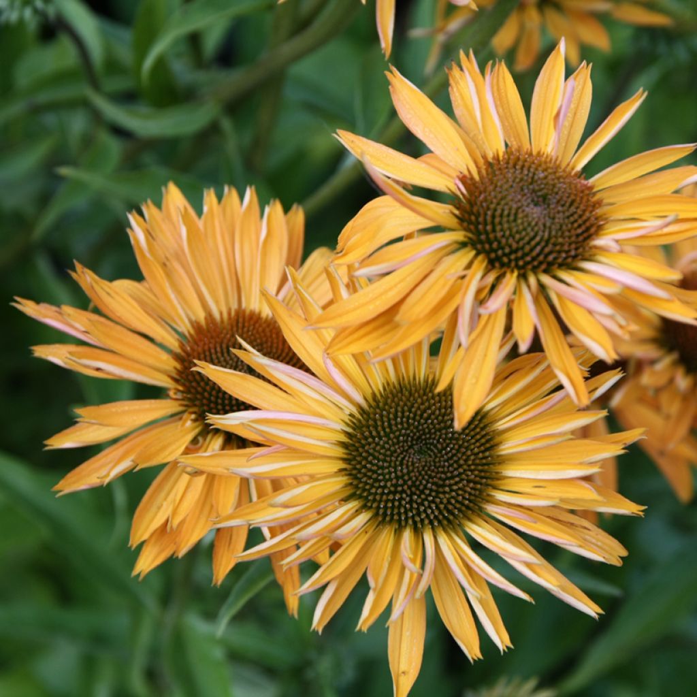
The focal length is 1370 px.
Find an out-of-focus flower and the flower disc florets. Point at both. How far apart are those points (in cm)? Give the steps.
Out-of-focus flower: at (167, 354), depth ≈ 28.7 cm
Flower disc florets: at (418, 457), depth ≈ 27.5 cm
Offset across the image ≈ 5.6 cm
Depth offset = 28.7 − 27.5 = 1.2 cm
Straight-line distance = √(offset across the image² + depth offset²) = √(5.6² + 1.2²) = 5.7 cm
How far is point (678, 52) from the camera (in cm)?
41.1
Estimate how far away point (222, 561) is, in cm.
26.8
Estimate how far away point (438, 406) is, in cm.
27.6
